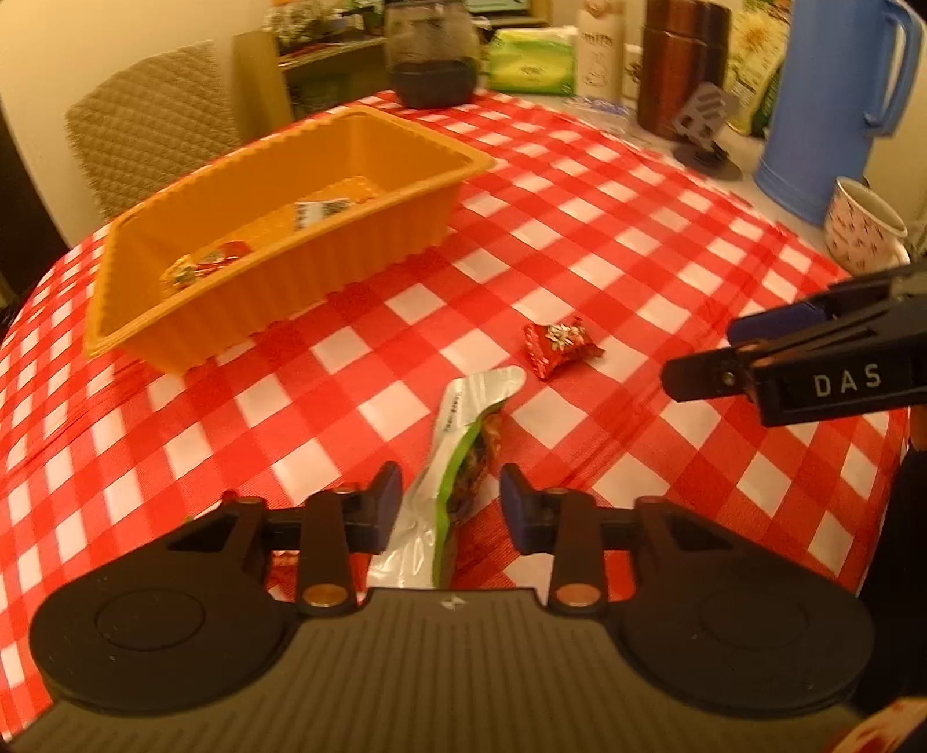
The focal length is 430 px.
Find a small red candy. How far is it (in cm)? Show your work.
Pixel: (555, 347)
Endpoints: (527, 357), (586, 331)
Size in pixels = √((586 - 527)² + (357 - 331)²) = 64 px
Actual size ≈ 3.5 cm
Distance from the camera = focal length × actual size / size in pixels = 430 × 3.5 / 64 = 23.5 cm
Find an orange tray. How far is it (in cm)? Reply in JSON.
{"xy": [325, 278], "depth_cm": 26.0}
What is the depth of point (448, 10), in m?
0.413
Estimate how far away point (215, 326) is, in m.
0.230
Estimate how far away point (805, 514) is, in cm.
15.7
